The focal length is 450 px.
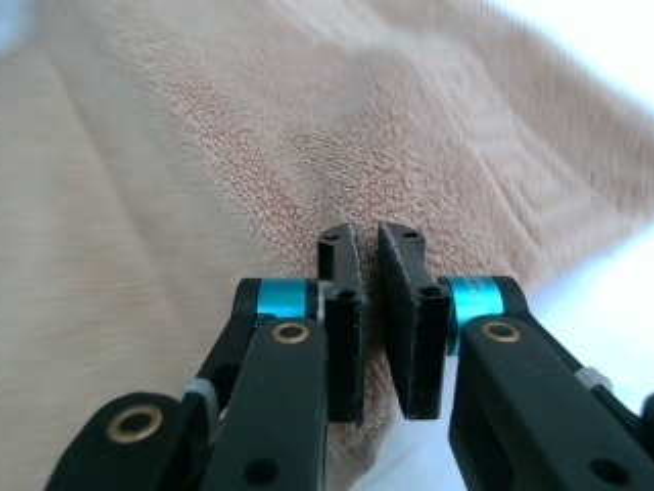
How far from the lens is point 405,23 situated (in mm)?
201

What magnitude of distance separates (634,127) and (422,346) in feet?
0.469

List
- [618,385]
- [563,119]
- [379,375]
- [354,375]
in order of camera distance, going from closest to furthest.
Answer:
[354,375]
[379,375]
[618,385]
[563,119]

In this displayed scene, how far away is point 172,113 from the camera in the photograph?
0.194 m

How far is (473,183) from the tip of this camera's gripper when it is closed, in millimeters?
68

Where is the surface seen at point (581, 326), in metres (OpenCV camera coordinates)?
(0.088, 0.028, 0.154)

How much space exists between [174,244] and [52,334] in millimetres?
63

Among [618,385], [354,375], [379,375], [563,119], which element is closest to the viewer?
[354,375]

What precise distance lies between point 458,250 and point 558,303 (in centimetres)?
5.1

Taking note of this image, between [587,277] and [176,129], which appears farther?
[176,129]

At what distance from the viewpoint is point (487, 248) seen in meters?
0.137

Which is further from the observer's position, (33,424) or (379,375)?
(33,424)

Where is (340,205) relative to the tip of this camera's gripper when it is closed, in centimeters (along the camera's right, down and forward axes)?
(-0.3, -2.0, 3.8)

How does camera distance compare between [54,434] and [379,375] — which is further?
[54,434]

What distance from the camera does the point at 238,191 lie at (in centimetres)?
16.9

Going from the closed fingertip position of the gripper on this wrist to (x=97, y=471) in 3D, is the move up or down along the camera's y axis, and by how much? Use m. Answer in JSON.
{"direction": "down", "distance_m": 0.018}

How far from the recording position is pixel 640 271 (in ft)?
0.529

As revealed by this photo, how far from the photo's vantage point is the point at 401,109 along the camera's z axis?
0.170 m

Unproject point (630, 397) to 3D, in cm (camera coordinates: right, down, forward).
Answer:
(9.6, 4.8, 14.2)

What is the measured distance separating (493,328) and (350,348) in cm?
2.4

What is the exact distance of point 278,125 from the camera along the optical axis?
0.591 feet

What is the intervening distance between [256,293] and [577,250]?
110 millimetres

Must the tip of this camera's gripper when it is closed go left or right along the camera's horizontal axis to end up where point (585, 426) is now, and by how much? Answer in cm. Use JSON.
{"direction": "right", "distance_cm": 2.2}

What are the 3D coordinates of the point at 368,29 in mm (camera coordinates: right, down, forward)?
(19, -98, 201)

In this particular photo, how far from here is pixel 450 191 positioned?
5.99 inches

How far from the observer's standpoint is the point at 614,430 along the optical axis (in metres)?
0.050

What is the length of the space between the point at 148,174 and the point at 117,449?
0.536 ft
